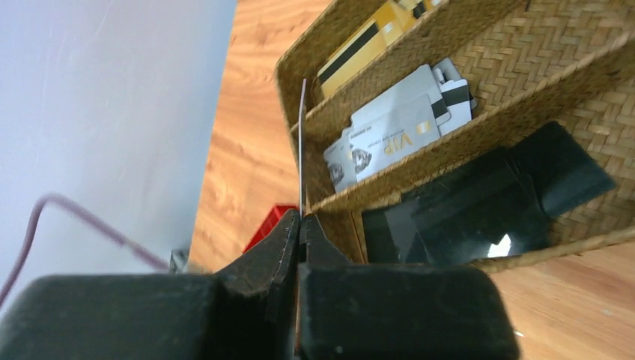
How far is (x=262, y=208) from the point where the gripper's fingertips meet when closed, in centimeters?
30.8

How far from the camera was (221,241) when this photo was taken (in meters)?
0.526

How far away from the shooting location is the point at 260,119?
470mm

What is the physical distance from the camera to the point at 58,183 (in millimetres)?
496

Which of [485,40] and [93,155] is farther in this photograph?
[93,155]

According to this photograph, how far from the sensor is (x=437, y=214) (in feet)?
0.853

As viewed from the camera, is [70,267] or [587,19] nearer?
[587,19]

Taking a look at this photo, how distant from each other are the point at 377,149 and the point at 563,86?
0.468ft

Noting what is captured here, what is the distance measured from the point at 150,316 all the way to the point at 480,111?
0.268 meters

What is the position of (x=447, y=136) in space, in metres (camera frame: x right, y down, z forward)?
(0.085, -0.026, 0.205)

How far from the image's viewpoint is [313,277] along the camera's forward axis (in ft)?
0.111

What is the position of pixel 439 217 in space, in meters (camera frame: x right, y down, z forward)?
(0.101, 0.031, 0.259)

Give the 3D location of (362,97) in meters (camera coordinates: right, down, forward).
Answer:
(0.044, -0.074, 0.293)

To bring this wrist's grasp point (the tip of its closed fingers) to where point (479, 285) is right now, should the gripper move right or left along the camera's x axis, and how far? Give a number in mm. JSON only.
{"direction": "right", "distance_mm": 23}

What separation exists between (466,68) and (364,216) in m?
0.156

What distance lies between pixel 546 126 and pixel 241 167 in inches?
15.36

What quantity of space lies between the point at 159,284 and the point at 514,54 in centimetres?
27.8

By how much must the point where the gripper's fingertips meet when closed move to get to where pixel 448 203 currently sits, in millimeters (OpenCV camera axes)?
(113, 2, 106)

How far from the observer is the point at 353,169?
0.311 metres

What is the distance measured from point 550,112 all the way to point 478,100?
0.172ft

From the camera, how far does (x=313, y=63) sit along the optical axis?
14.05 inches

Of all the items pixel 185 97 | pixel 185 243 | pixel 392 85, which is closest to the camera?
pixel 392 85

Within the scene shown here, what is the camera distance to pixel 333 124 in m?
0.327

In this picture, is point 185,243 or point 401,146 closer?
point 401,146

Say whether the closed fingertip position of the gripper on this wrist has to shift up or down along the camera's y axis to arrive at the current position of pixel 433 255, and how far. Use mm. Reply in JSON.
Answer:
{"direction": "down", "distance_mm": 45}

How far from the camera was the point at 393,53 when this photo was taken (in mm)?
248

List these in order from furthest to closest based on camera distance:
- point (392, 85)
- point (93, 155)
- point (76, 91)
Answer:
point (93, 155), point (76, 91), point (392, 85)
